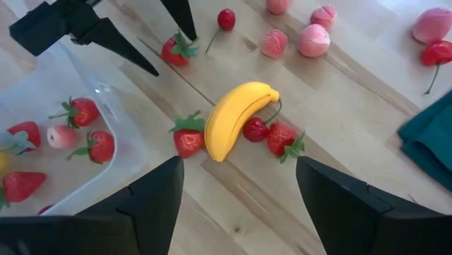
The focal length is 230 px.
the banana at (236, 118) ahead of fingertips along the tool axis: 11.8 cm
